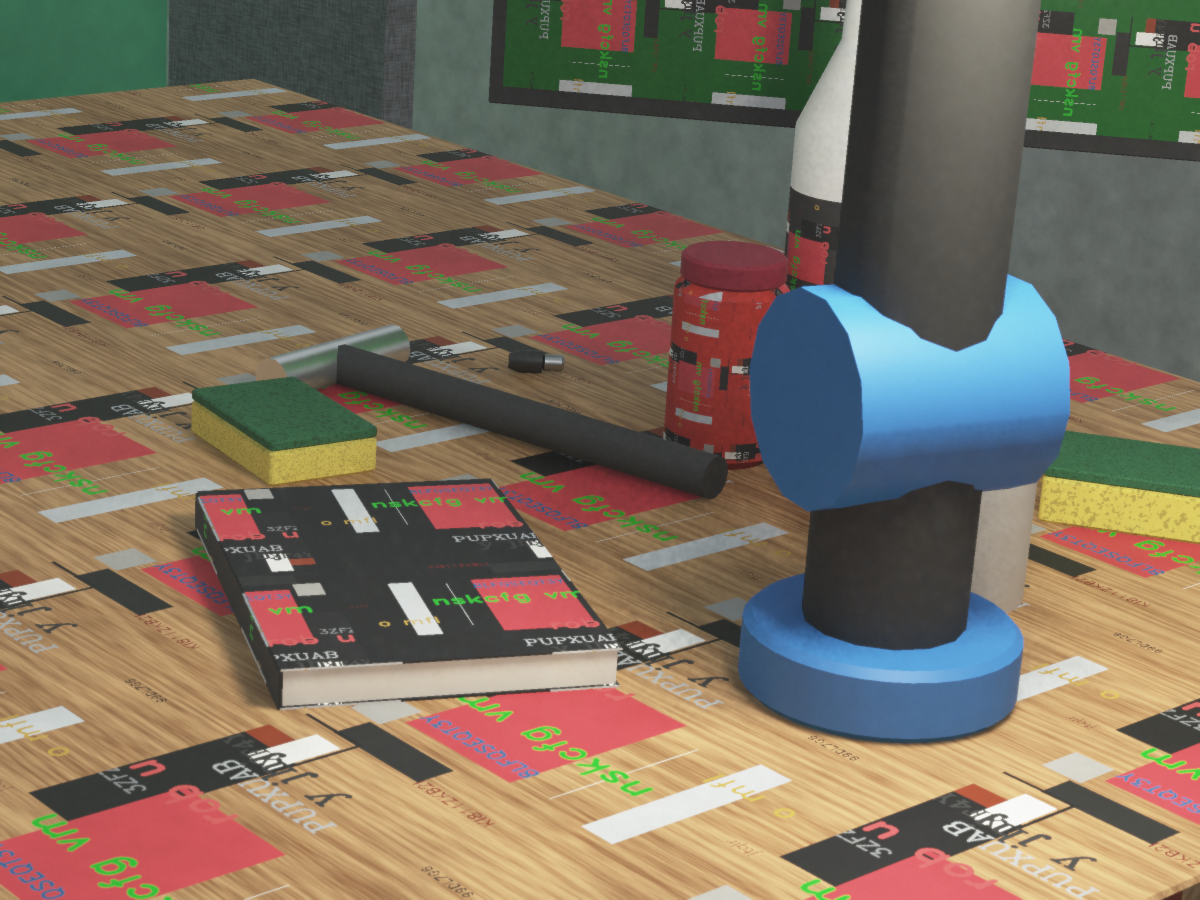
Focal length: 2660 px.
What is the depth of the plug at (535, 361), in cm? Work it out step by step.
Real size ≈ 3.5 cm
Endpoints: (508, 360), (563, 363)
Apparent size = √((563 − 508)² + (363 − 360)²) = 55 px
Depth = focal length × real size ÷ apparent size = 2660 × 3.5 ÷ 55 = 169.3 cm
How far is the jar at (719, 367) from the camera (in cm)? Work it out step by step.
Real size ≈ 12.1 cm
Endpoints: (706, 451), (739, 242)
Apparent size = √((739 − 706)² + (451 − 242)²) = 212 px
Depth = focal length × real size ÷ apparent size = 2660 × 12.1 ÷ 212 = 151.8 cm
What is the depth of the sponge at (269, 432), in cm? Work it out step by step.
Real size ≈ 9.4 cm
Endpoints: (206, 440), (365, 421)
Apparent size = √((365 − 206)² + (440 − 421)²) = 160 px
Depth = focal length × real size ÷ apparent size = 2660 × 9.4 ÷ 160 = 156.3 cm
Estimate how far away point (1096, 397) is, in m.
1.708
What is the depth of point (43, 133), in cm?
224.2
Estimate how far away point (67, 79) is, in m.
5.382
